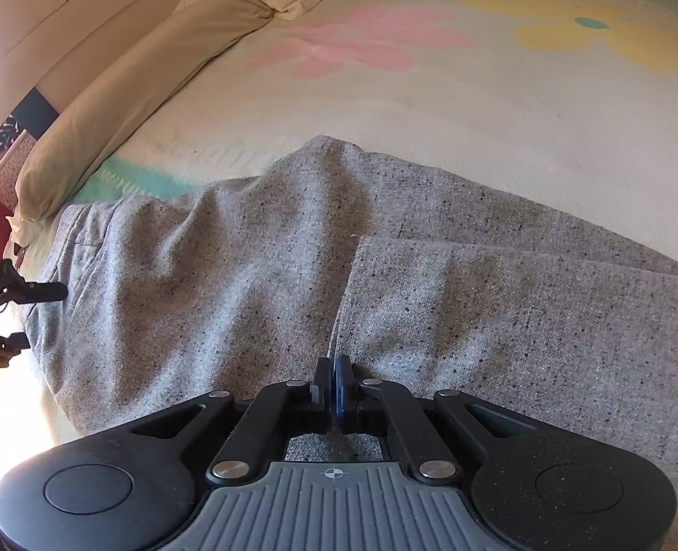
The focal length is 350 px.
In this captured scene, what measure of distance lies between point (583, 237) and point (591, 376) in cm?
6.6

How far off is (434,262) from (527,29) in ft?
1.225

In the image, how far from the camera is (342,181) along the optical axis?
19.5cm

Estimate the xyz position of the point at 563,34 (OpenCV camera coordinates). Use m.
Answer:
(0.265, -0.287, 0.279)

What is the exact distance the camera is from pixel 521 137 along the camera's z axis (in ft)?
0.718

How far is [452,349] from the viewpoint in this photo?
0.132m

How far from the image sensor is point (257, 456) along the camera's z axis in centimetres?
6.0

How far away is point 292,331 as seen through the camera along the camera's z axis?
161 millimetres

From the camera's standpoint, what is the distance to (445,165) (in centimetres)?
22.4

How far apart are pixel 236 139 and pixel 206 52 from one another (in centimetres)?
31.3

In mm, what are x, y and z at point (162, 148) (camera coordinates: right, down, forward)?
(-218, -160, 381)

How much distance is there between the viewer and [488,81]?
10.36 inches

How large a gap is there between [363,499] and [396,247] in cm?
12.3

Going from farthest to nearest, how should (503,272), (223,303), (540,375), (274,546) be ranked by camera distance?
1. (223,303)
2. (503,272)
3. (540,375)
4. (274,546)

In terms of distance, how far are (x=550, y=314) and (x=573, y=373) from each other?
0.087 ft

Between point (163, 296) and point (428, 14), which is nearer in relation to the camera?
point (163, 296)

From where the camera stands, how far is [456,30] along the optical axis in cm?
32.9

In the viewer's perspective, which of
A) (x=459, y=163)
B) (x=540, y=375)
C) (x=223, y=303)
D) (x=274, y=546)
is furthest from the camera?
(x=459, y=163)

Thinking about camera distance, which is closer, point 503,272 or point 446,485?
point 446,485

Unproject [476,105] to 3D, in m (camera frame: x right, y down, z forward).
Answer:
(0.111, -0.139, 0.249)

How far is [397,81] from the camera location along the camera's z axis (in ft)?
0.980

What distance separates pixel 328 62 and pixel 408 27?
0.118 meters

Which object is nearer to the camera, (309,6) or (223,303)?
(223,303)
